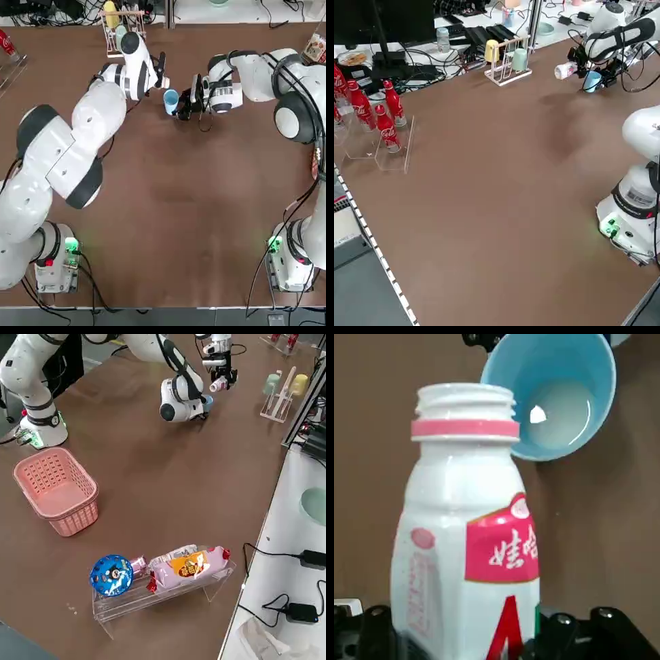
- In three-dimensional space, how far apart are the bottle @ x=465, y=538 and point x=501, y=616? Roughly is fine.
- 29mm
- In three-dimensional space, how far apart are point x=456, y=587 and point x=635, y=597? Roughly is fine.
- 193mm
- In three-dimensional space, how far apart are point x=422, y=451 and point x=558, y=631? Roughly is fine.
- 84mm
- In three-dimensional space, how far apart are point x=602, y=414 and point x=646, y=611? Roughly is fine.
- 169mm
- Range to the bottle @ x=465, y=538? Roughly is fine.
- 82mm
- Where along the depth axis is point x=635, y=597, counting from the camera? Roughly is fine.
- 220mm
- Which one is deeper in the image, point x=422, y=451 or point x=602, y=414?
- point x=602, y=414
